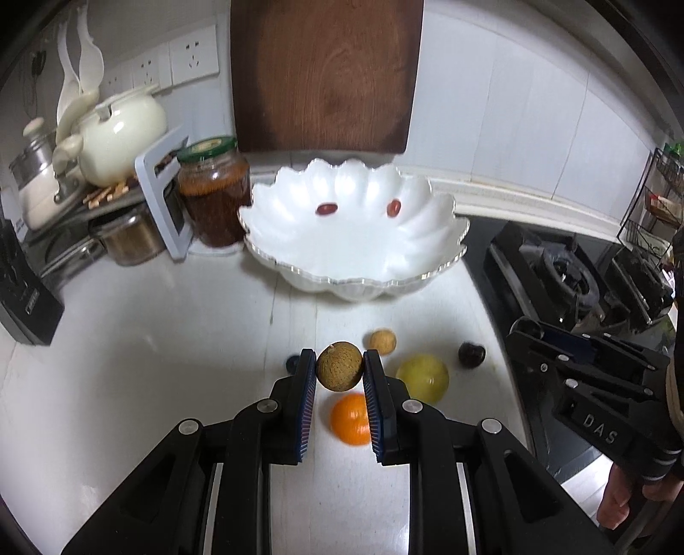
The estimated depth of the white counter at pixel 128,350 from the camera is 23.7cm.
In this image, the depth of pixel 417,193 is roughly 37.8cm.
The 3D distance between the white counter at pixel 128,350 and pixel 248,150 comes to 33.9cm.
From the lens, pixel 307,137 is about 35.2cm away.
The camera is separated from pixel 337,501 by 16.0cm.
